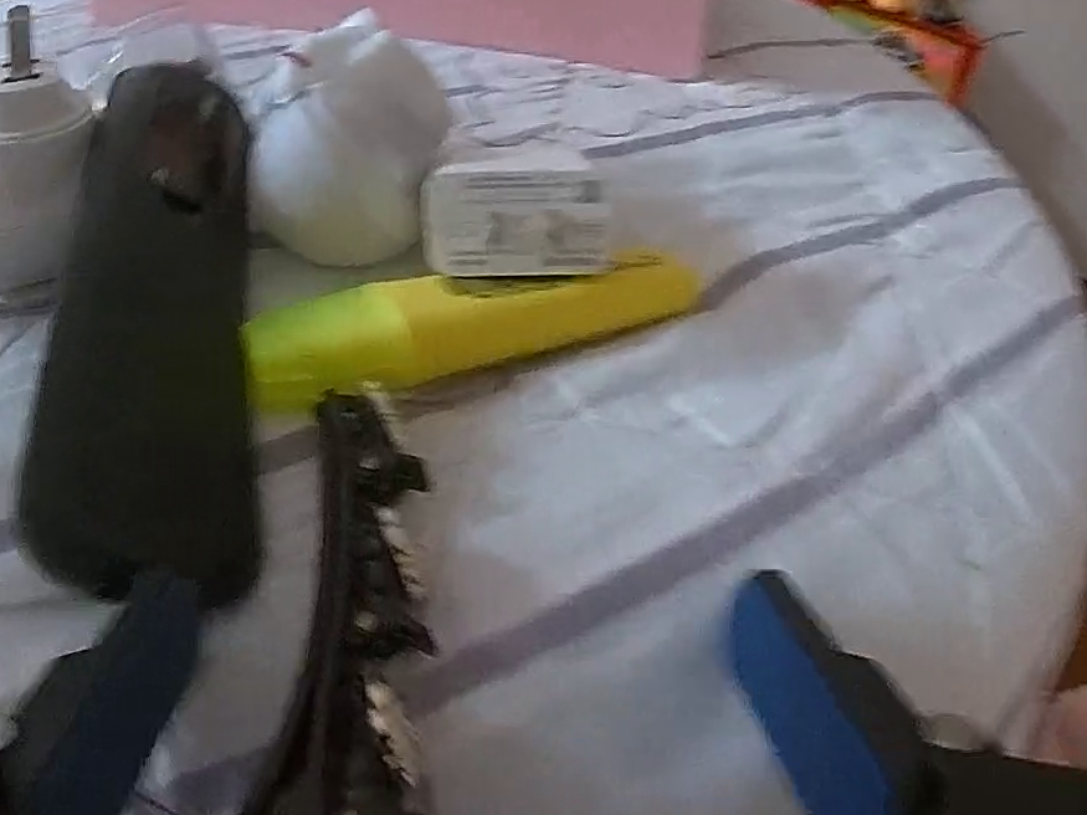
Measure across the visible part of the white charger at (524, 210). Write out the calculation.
Physical size ≈ 3.9 cm
Endpoints: (422, 210), (611, 210)
Size in pixels = 611 - 422 = 189 px
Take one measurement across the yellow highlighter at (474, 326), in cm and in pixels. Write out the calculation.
Physical size ≈ 2.0 cm
Endpoints: (465, 279), (483, 372)
Size in pixels = sqrt((483 - 465)^2 + (372 - 279)^2) = 95 px
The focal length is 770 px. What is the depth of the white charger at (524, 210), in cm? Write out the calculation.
Depth = focal length * physical size / size in pixels = 770 * 3.9 / 189 = 15.9 cm
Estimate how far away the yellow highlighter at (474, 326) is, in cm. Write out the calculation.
Depth = focal length * physical size / size in pixels = 770 * 2.0 / 95 = 16.2 cm
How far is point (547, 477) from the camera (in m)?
0.14
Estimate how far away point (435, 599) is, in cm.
11.9
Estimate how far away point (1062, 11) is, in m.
1.00
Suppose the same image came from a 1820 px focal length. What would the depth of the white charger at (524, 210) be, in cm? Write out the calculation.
Depth = focal length * physical size / size in pixels = 1820 * 3.9 / 189 = 37.6 cm
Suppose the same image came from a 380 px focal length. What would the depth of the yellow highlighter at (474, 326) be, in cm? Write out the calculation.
Depth = focal length * physical size / size in pixels = 380 * 2.0 / 95 = 8.0 cm
